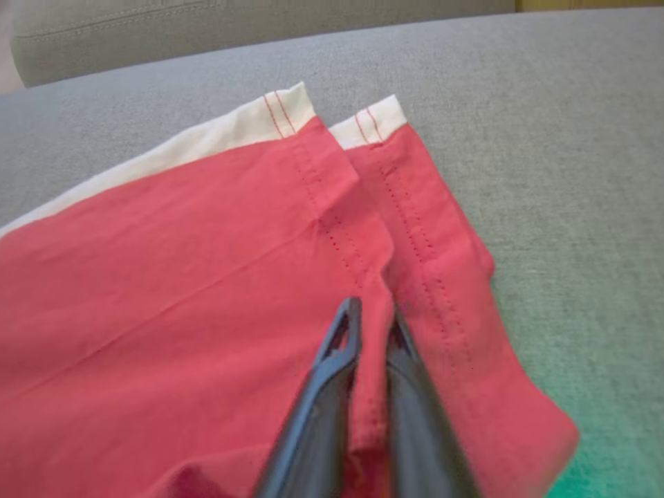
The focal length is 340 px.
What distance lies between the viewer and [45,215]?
0.519ft

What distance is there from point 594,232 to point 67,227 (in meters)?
0.19

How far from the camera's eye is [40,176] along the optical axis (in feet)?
0.59

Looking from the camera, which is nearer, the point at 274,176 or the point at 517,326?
the point at 517,326

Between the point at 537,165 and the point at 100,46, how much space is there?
44.1 centimetres

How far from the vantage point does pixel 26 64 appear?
39.6cm

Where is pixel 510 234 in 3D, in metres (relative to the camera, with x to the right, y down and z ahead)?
(0.056, -0.005, 0.104)

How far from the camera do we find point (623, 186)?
103mm

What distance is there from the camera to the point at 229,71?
0.19 meters

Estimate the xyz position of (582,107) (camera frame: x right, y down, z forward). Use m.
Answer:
(0.094, -0.053, 0.123)

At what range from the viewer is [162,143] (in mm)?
169

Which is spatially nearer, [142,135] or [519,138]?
[519,138]

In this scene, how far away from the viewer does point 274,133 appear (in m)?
0.15

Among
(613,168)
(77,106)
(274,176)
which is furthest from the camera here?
(77,106)

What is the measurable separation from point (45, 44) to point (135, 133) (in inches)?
13.18

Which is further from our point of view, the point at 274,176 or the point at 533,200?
the point at 274,176

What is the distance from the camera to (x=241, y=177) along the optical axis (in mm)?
146

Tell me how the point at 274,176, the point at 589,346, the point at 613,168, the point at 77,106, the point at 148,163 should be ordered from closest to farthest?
the point at 589,346
the point at 613,168
the point at 274,176
the point at 148,163
the point at 77,106

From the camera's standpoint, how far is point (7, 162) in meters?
0.20

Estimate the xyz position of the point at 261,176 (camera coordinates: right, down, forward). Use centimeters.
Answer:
(-2.8, -2.9, 14.3)

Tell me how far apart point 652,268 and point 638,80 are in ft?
0.28

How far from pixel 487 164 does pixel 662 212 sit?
0.06m

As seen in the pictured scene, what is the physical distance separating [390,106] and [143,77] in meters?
0.15
